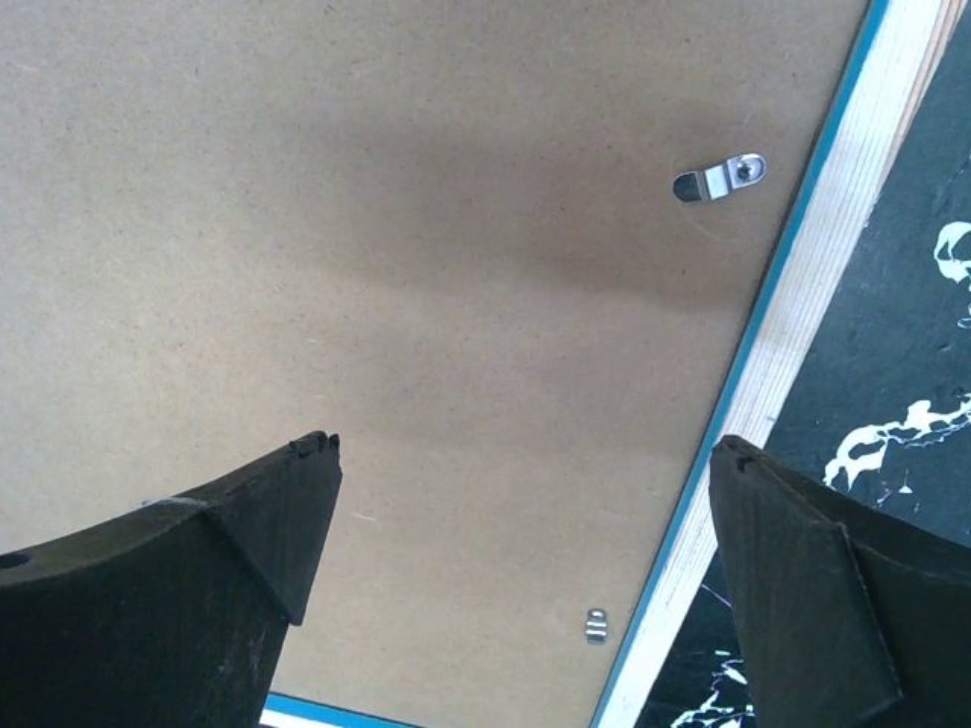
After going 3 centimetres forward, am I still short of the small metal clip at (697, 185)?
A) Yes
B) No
A
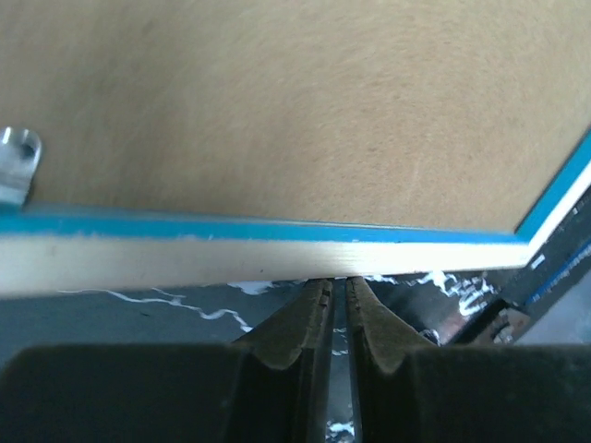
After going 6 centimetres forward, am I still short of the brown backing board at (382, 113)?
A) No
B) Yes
A
